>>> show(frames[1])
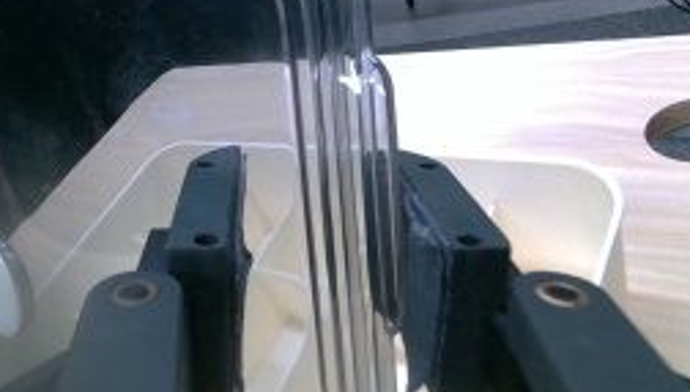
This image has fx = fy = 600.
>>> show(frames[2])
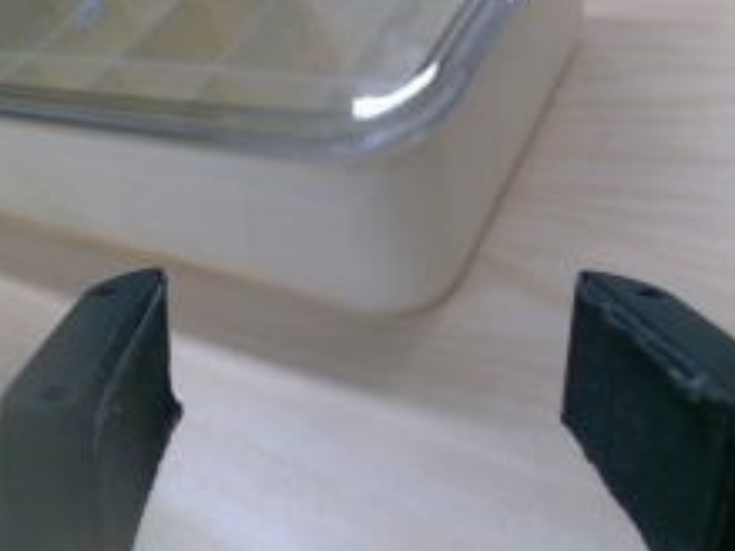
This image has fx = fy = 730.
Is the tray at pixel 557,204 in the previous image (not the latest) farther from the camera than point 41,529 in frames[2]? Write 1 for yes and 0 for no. 1
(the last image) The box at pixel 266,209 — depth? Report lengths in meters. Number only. 0.221
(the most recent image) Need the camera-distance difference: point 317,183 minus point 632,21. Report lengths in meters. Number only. -0.130
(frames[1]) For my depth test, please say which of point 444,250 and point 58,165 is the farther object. point 58,165
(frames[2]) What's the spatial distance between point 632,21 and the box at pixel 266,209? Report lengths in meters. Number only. 0.205
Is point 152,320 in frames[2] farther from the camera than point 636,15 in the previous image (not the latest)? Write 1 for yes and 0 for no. 0
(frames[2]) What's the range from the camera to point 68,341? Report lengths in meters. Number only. 0.079
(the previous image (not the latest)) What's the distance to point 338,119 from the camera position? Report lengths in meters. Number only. 0.088
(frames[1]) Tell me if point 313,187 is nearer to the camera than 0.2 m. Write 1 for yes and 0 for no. 1
